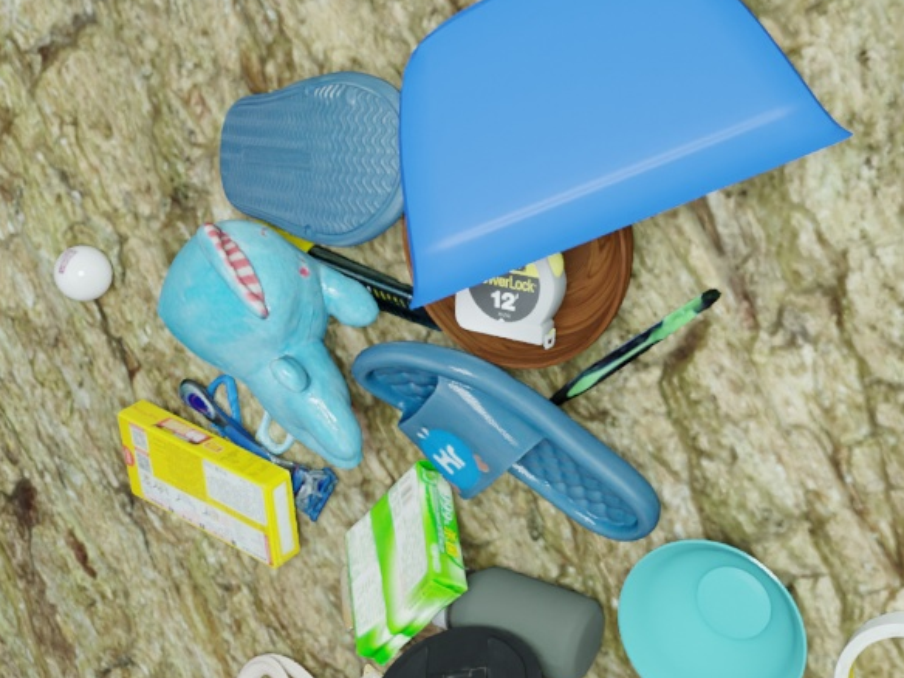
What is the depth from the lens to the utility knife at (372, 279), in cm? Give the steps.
Edge pixels: (273, 226), (437, 328)
Actual size across the line of sight ≈ 12.8 cm
Size in pixels = √((437 - 273)² + (328 - 226)²) = 193 px
Focal length ≈ 1420 px
Distance from the camera = focal length · actual size / size in pixels = 1420 · 12.8 / 193 = 94.2 cm
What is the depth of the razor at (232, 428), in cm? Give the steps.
Edge pixels: (184, 379), (322, 510)
Actual size across the line of sight ≈ 13.5 cm
Size in pixels = √((322 - 184)² + (510 - 379)²) = 190 px
Distance from the camera = focal length · actual size / size in pixels = 1420 · 13.5 / 190 = 100.9 cm
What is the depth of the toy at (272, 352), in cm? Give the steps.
Edge pixels: (162, 284), (362, 457)
Actual size across the line of sight ≈ 16.9 cm
Size in pixels = √((362 - 162)² + (457 - 284)²) = 264 px
Distance from the camera = focal length · actual size / size in pixels = 1420 · 16.9 / 264 = 90.9 cm
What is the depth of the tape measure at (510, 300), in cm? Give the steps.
Edge pixels: (454, 295), (564, 295)
Actual size across the line of sight ≈ 6.3 cm
Size in pixels = 564 - 454 = 110 px
Distance from the camera = focal length · actual size / size in pixels = 1420 · 6.3 / 110 = 81.3 cm
